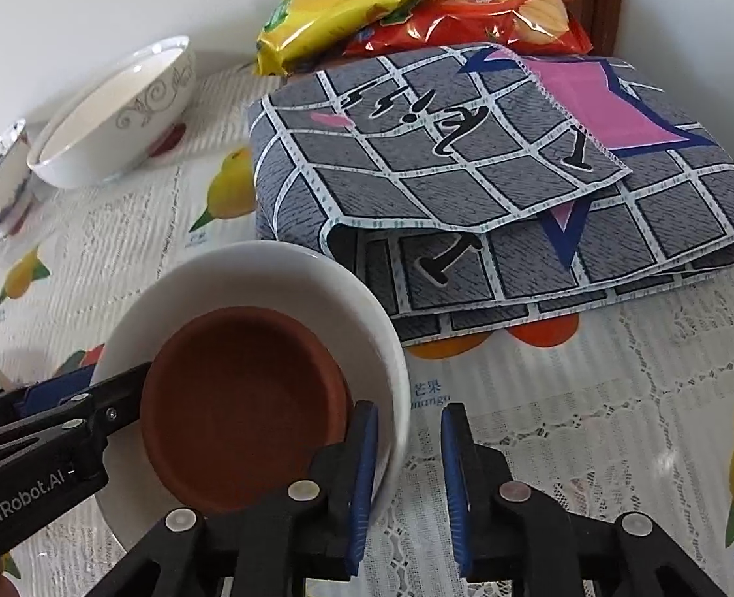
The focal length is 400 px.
Input: Pick the farther one: the spot at pixel (515,259) or the spot at pixel (490,117).
Output: the spot at pixel (490,117)
Input: Depth to the spot at pixel (434,506), please.
Output: 13.8 centimetres
Input: Can you tell if the spot at pixel (398,361) is closer to the camera than the spot at pixel (564,384)?
Output: yes
